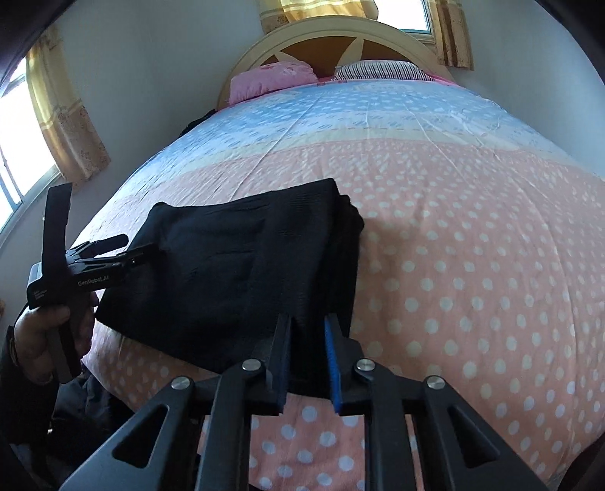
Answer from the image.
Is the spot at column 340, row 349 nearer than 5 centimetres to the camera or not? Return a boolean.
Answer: false
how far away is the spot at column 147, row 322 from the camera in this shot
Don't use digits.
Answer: seventeen centimetres
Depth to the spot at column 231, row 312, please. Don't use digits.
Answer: fifteen centimetres
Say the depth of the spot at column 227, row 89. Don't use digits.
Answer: one hundred fifty centimetres
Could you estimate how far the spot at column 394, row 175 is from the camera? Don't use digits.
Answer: twenty-five centimetres
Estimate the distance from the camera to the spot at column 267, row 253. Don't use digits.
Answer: fifteen centimetres
